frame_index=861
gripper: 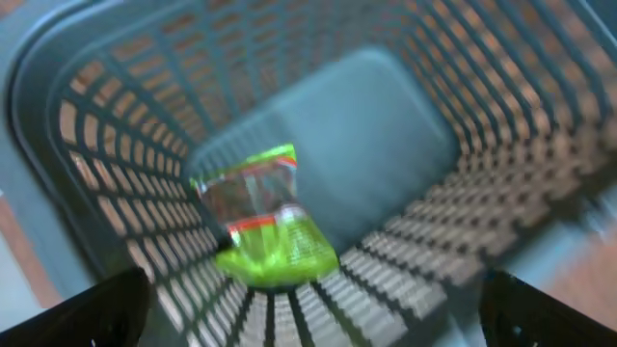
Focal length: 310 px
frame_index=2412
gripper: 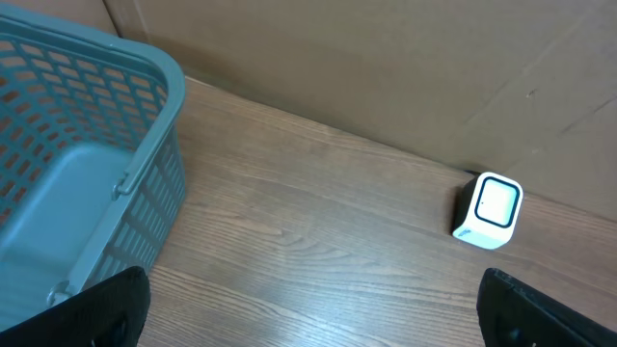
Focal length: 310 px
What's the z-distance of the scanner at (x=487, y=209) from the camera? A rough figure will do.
57 cm
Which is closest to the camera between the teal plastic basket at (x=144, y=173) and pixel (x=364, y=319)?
the teal plastic basket at (x=144, y=173)
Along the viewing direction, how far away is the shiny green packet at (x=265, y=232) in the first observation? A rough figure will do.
35 cm
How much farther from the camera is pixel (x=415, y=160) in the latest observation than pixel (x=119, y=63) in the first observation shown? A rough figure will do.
47 cm
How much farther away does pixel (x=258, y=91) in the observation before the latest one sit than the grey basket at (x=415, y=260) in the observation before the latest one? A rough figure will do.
12 cm
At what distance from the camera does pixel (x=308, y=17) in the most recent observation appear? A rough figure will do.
50 cm
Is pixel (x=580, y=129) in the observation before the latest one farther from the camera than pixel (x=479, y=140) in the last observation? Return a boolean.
false
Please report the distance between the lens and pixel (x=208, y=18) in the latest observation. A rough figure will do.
57 cm
